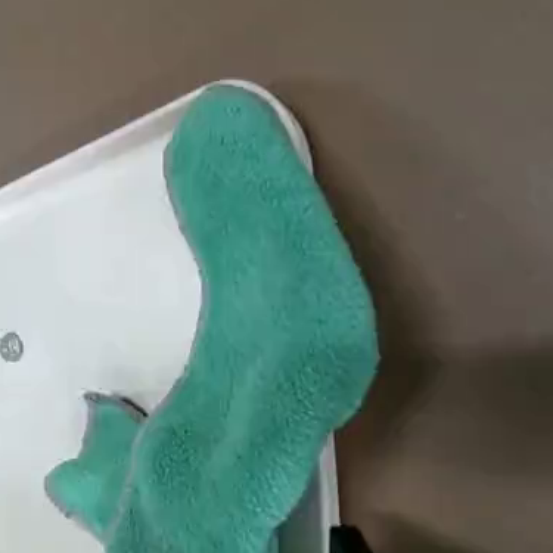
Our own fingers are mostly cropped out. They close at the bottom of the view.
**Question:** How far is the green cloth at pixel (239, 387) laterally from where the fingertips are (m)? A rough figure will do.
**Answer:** Right: 0.02 m.

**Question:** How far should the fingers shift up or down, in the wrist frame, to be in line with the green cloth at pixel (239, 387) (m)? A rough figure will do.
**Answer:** Up: 0.04 m.

